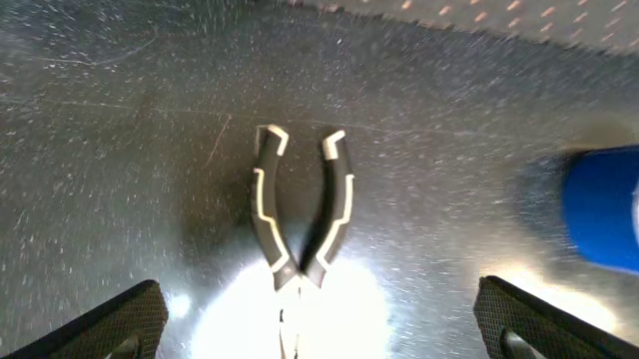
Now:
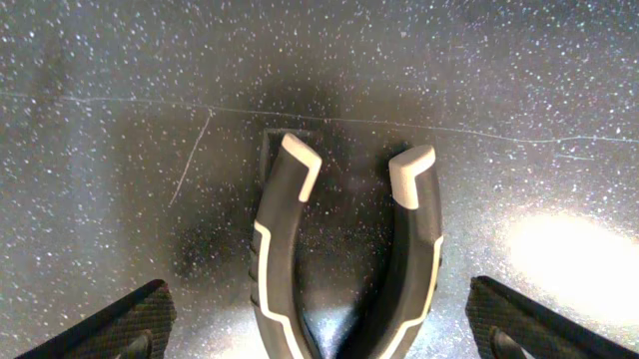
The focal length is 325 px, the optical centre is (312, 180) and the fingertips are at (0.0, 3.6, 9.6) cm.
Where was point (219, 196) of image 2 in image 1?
[233, 161]
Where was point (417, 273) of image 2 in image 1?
[340, 192]
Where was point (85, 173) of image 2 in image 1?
[160, 148]
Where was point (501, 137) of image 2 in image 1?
[379, 129]
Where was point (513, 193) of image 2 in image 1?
[390, 159]
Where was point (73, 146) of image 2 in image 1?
[155, 134]
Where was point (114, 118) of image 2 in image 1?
[178, 119]
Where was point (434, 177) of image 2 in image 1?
[345, 144]
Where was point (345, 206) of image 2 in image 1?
[301, 166]
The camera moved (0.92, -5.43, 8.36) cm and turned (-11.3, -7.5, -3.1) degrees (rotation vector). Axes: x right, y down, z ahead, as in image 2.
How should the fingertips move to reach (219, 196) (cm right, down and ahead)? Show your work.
In image 1: (233, 161)
Lens distortion: small
With the camera's turn undone = (233, 161) rotated by (11.3, 7.5, 3.1) degrees = (278, 93)
Disparity in y = 93 - 196 = -103 px
Pixels from centre = 93 - 180 = -87 px
Depth = (focal length · move down - pixels from centre · move ahead) / disparity = (325 · (-5.43) - (-87) · 8.36) / (-103) = (-1764.75 - (-727.32)) / (-103) = -1037.43 / (-103) = 10.1 cm
Right of the camera = (x - centre x) · depth / focal length = (219 - 312) · 10.1 / 325 = -2.9 cm
Down from the camera = (y - centre y) · depth / focal length = (196 - 180) · 10.1 / 325 = 0.5 cm
From the fingertips = (right, down, depth) - fingertips = (-2.9, 0.5, 10.1) - (0.0, 3.6, 9.6) = (-2.9, -3.1, 0.5) cm
Between the fingers? no
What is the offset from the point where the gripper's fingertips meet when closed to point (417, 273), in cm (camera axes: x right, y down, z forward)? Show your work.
In image 1: (340, 192)
Lens distortion: small
With the camera's turn undone = (340, 192) rotated by (11.3, 7.5, 3.1) degrees = (385, 130)
Disparity in y = 130 - 273 = -143 px
Pixels from centre = 130 - 180 = -50 px
Depth = (focal length · move down - pixels from centre · move ahead) / disparity = (325 · (-5.43) - (-50) · 8.36) / (-143) = (-1764.75 - (-418)) / (-143) = -1346.75 / (-143) = 9.4 cm
Right of the camera = (x - centre x) · depth / focal length = (417 - 312) · 9.4 / 325 = 3.0 cm
Down from the camera = (y - centre y) · depth / focal length = (273 - 180) · 9.4 / 325 = 2.7 cm
From the fingertips = (right, down, depth) - fingertips = (3.0, 2.7, 9.4) - (0.0, 3.6, 9.6) = (3.0, -0.9, -0.2) cm
Between the fingers? maybe
